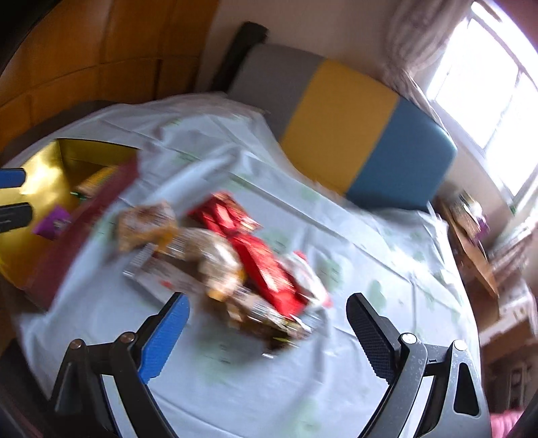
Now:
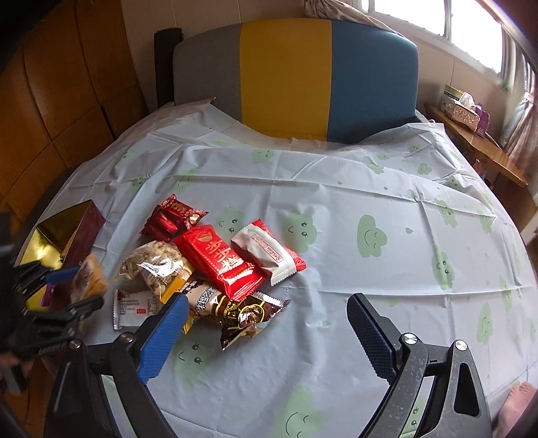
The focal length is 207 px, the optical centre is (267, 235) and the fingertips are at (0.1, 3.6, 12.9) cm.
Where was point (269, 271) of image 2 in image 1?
[308, 300]
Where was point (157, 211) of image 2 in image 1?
[212, 201]
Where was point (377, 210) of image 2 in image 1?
[384, 279]
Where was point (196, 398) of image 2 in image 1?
[213, 397]
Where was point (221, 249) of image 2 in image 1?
[274, 267]
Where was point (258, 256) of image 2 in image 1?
[302, 285]
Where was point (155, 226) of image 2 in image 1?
[210, 216]
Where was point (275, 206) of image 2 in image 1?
[314, 244]
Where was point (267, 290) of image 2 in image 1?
[299, 315]
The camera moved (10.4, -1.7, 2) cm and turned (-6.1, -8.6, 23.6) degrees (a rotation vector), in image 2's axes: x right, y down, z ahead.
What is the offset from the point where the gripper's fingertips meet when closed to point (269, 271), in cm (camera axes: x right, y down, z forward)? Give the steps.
In image 1: (308, 300)
Lens distortion: small
Without the rotation = (308, 300) rotated by (6.1, 8.6, -23.6) degrees = (359, 251)
Shift in x = 359 − 269 = 90 px
Pixels from centre = 359 − 267 = 92 px
Depth = (focal length × move right − pixels from centre × move ahead) / shift = (207 × 10.4 − 92 × 2) / 90 = (2152.8 − 184) / 90 = 1968.8 / 90 = 21.9 cm
Right of the camera = (x − centre x) × depth / focal length = (269 − 267) × 21.9 / 207 = 0.2 cm
Down from the camera = (y − centre y) × depth / focal length = (271 − 235) × 21.9 / 207 = 3.8 cm
Offset = (right, down, depth) − fingertips = (0.2, 3.8, 21.9) − (0.1, 3.6, 12.9) = (0.1, 0.2, 9.0) cm
Is that point where the fingertips would close? no
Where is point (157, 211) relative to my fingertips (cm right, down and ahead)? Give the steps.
In image 1: (212, 201)
Lens distortion: too large to triangulate
Depth ≈ 26.2 cm
Right of the camera ≈ -15.6 cm
Down from the camera ≈ -3.4 cm
Offset = (right, down, depth) − fingertips = (-15.6, -3.4, 26.2) − (0.1, 3.6, 12.9) = (-15.7, -7.0, 13.3) cm
Is that point where the fingertips would close? no
